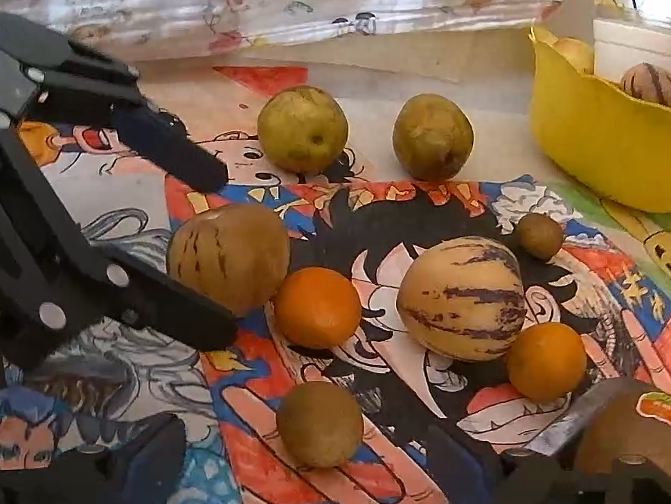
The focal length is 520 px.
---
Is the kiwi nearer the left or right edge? right
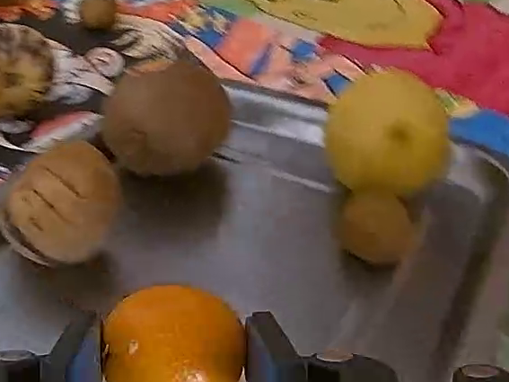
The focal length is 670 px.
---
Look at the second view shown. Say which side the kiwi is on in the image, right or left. left
